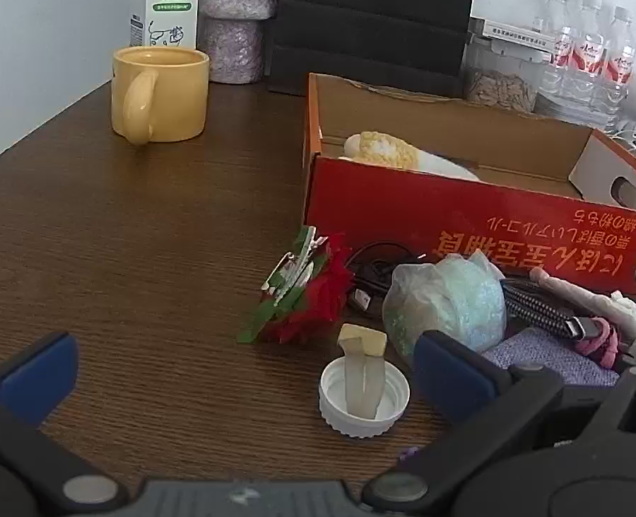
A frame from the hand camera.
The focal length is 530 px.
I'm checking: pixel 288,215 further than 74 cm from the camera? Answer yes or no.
No
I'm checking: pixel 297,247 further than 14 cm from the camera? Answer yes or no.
Yes
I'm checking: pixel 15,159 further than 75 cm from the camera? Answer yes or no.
No
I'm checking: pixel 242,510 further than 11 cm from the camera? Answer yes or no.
No
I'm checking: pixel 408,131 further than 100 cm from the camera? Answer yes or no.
No
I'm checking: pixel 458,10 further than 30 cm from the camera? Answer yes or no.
Yes
